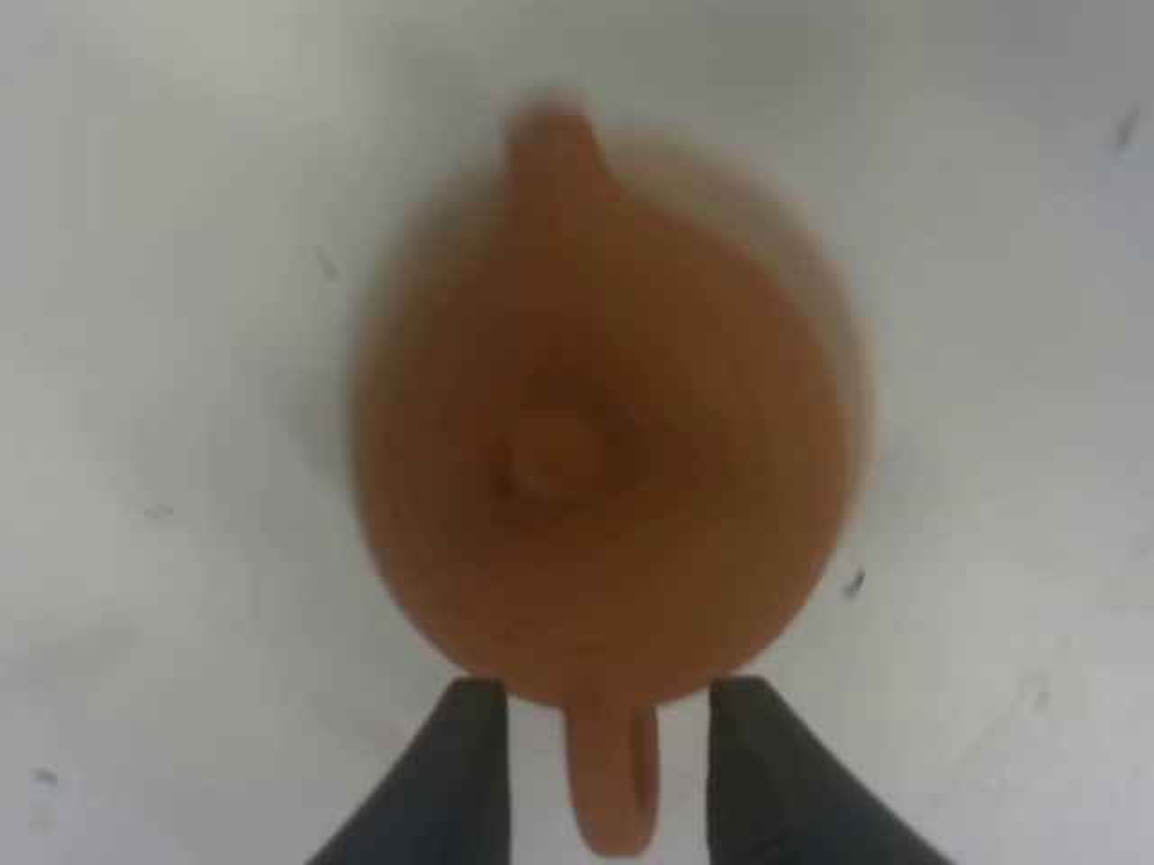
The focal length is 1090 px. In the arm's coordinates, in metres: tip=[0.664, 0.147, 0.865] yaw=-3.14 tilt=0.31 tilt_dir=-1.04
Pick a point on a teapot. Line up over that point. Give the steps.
Teapot: pixel (595, 476)
Going straight down, the gripper lands at: (686, 505)
Error right in the image ≈ -0.020 m
Error up in the image ≈ 0.006 m
Image right, in the arm's axes = (cos(yaw), sin(yaw)) = (cos(-3.14), sin(-3.14)) = (-1.000, -0.002)
Image up, in the arm's axes = (-sin(yaw), cos(yaw)) = (0.002, -1.000)
Move = error right × image right + error up × image up = -0.020 × (-1.000, -0.002) + 0.006 × (0.002, -1.000) = (0.020, -0.006) m
Target = tip + move = (0.664, 0.147) + (0.020, -0.006) = (0.684, 0.141) m
Distance to move = √(0.020² + (-0.006)²) = 0.021 m
Lined up before the move (within 0.02 m)? 0.021 ≥ 0.02, so no
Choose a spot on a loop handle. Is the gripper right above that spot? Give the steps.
Loop handle: pixel (610, 801)
Going straight down, the gripper lands at: (686, 505)
Error right in the image ≈ -0.019 m
Error up in the image ≈ -0.075 m
Image right, in the arm's axes = (cos(yaw), sin(yaw)) = (cos(-3.14), sin(-3.14)) = (-1.000, -0.002)
Image up, in the arm's axes = (-sin(yaw), cos(yaw)) = (0.002, -1.000)
Move = error right × image right + error up × image up = -0.019 × (-1.000, -0.002) + (-0.075) × (0.002, -1.000) = (0.019, 0.075) m
Target = tip + move = (0.664, 0.147) + (0.019, 0.075) = (0.683, 0.222) m
Distance to move = √(0.019² + 0.075²) = 0.077 m
Lined up (within 0.02 m)? 0.077 ≥ 0.02, so no
